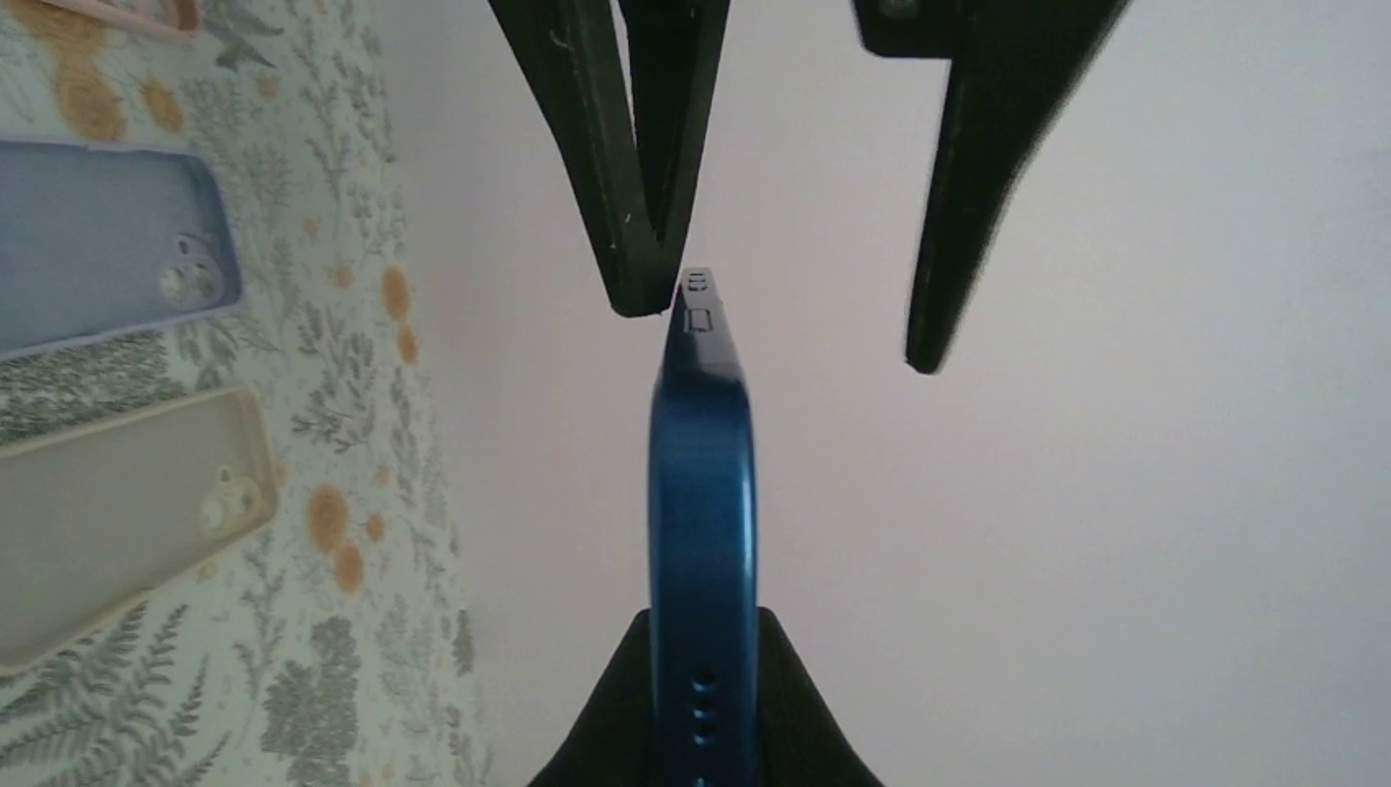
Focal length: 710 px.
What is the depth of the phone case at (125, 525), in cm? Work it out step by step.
True span ≈ 7.6 cm
Opposite edges: (97, 422), (144, 594)
Span in the image = √((144 - 97)² + (594 - 422)²) = 178 px
Depth = focal length · true span / span in the image = 710 · 7.6 / 178 = 30.3 cm
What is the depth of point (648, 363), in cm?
55.9
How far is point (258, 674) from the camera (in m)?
0.36
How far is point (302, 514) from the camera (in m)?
0.41
